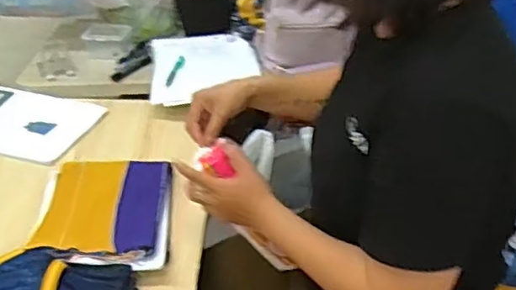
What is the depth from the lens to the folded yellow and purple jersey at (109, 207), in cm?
101.8
